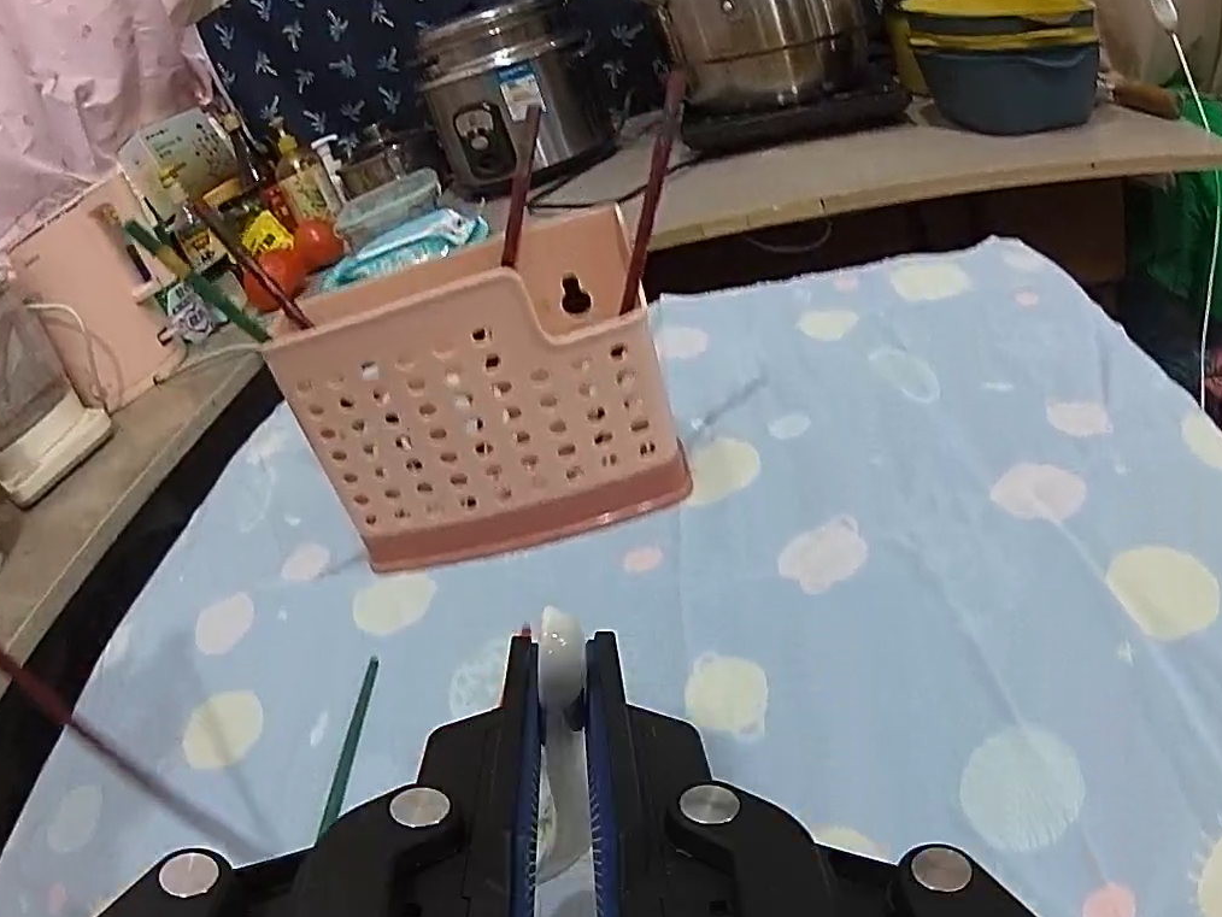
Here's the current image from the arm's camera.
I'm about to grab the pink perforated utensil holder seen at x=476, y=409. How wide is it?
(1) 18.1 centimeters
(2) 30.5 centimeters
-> (1)
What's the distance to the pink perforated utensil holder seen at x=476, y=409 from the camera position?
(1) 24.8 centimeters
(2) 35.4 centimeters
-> (2)
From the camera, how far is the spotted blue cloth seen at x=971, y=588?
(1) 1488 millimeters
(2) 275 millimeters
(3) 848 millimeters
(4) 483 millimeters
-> (2)
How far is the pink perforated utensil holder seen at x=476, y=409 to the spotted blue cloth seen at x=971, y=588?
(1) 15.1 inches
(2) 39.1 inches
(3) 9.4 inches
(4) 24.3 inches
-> (3)
